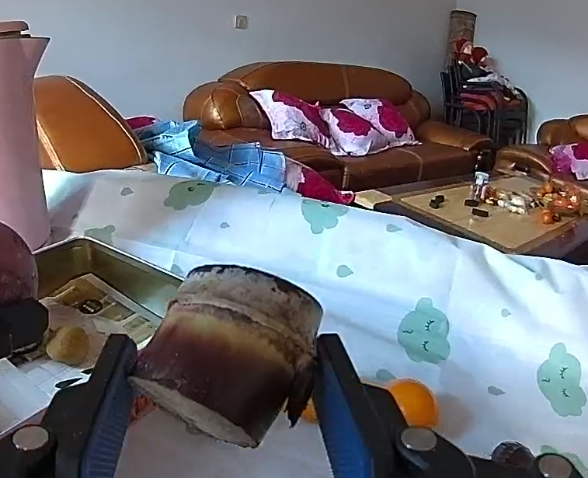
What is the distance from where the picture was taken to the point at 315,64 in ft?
10.076

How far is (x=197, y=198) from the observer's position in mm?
460

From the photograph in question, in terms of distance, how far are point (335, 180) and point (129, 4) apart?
149.8cm

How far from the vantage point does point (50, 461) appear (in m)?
0.066

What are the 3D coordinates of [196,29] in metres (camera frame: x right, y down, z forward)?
(-0.559, -1.263, 2.630)

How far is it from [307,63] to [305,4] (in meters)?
0.480

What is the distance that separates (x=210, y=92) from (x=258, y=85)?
0.294 meters

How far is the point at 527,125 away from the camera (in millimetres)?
3893

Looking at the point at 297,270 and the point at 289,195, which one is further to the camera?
the point at 289,195

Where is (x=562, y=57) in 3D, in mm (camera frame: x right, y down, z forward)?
(2426, -1534, 3501)

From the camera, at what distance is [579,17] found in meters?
3.281

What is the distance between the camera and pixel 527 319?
350 mm

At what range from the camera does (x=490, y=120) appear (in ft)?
12.007

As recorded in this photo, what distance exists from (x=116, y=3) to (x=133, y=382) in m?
2.699

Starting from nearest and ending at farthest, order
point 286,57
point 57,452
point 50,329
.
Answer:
point 57,452 → point 50,329 → point 286,57

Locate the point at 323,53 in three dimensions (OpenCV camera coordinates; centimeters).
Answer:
(24.4, -134.3, 329.7)

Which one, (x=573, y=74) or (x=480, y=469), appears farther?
(x=573, y=74)

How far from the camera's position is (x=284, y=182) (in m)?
1.619

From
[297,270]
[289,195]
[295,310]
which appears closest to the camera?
[295,310]

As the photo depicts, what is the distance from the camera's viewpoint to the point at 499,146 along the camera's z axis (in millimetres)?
3693

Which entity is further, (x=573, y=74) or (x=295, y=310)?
(x=573, y=74)

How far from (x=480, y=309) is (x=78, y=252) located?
1.090ft

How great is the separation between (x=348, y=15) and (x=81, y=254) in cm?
348.4
